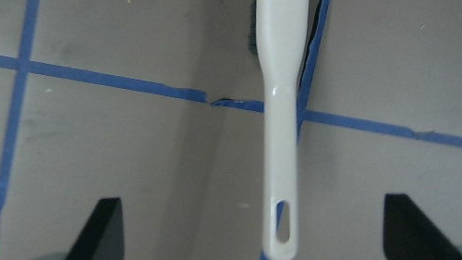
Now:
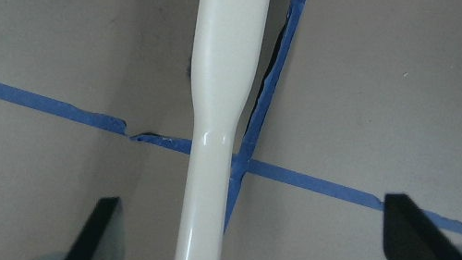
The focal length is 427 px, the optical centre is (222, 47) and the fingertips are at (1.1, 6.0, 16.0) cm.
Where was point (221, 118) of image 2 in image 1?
[284, 77]
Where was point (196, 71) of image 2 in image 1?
[260, 44]
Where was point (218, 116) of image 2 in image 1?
[282, 75]
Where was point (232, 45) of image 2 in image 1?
[286, 21]
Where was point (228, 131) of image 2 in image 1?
[291, 86]
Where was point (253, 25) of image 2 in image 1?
[300, 3]
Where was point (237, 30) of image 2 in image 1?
[288, 9]
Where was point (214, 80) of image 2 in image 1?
[276, 49]
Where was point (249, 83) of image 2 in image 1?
[302, 48]
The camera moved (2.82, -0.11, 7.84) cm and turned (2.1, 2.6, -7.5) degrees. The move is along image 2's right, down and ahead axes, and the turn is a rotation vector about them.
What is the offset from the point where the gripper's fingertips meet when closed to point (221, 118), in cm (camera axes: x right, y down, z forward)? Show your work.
Match in image 1: (284, 77)
Lens distortion: small
With the camera's turn undone = (284, 77) rotated by (-2.1, -2.6, 7.5) degrees = (259, 99)
Shift in x = 259 - 221 = 38 px
Pixels from centre = 259 - 222 = 37 px
Depth = (focal length × move right - pixels from centre × move ahead) / shift = (427 × 2.82 - 37 × 7.84) / 38 = (1204.14 - 290.08) / 38 = 914.06 / 38 = 24.1 cm
Right of the camera = (x - centre x) × depth / focal length = (221 - 222) × 24.1 / 427 = -0.1 cm
Down from the camera = (y - centre y) × depth / focal length = (118 - 47) × 24.1 / 427 = 4.0 cm
From the fingertips = (right, down, depth) - fingertips = (-0.1, 4.0, 24.1) - (1.1, 6.0, 16.0) = (-1.2, -2.0, 8.1) cm
Is that point where the fingertips would close? no
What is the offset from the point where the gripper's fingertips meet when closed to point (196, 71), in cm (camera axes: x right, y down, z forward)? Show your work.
Match in image 1: (260, 44)
Lens distortion: small
With the camera's turn undone = (260, 44) rotated by (-2.1, -2.6, 7.5) degrees = (240, 63)
Shift in x = 240 - 196 = 44 px
Pixels from centre = 240 - 222 = 18 px
Depth = (focal length × move right - pixels from centre × move ahead) / shift = (427 × 2.82 - 18 × 7.84) / 44 = (1204.14 - 141.12) / 44 = 1063.02 / 44 = 24.2 cm
Right of the camera = (x - centre x) × depth / focal length = (196 - 222) × 24.2 / 427 = -1.5 cm
Down from the camera = (y - centre y) × depth / focal length = (71 - 47) × 24.2 / 427 = 1.4 cm
From the fingertips = (right, down, depth) - fingertips = (-1.5, 1.4, 24.2) - (1.1, 6.0, 16.0) = (-2.6, -4.6, 8.2) cm
Is that point where the fingertips would close? no
